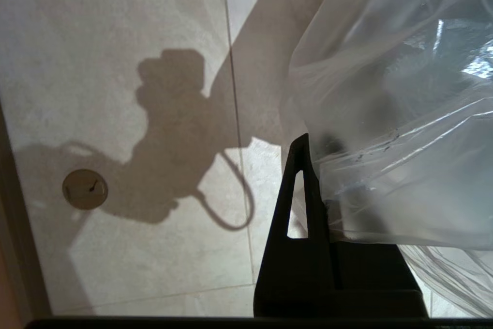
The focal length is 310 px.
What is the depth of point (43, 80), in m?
0.420
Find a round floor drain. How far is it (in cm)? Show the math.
Location: (84, 189)
Opposite edges: (69, 173), (101, 205)
Size in pixels = sqrt((101 - 69)^2 + (205 - 173)^2) = 45 px
Real size ≈ 6.1 cm
Distance from the camera = focal length * real size / size in pixels = 310 * 6.1 / 45 = 42.0 cm
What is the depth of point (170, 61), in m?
0.436
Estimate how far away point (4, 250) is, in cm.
40.6
